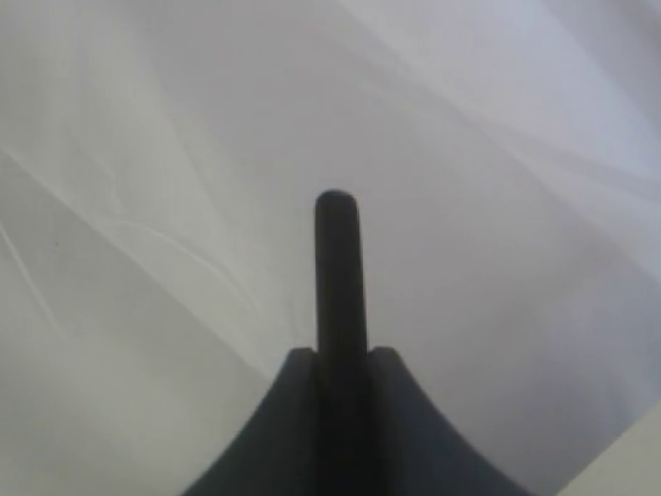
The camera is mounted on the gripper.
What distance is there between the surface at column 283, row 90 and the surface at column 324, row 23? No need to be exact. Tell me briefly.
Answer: Roughly 5 centimeters.
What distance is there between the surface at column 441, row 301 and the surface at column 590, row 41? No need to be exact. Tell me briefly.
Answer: Roughly 20 centimeters.
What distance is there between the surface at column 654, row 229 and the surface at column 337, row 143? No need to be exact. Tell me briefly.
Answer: Roughly 23 centimeters.
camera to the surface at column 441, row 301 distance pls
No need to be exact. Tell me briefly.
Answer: Looks like 45 centimeters.
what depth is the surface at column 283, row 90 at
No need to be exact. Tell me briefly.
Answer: Estimated at 42 centimeters.
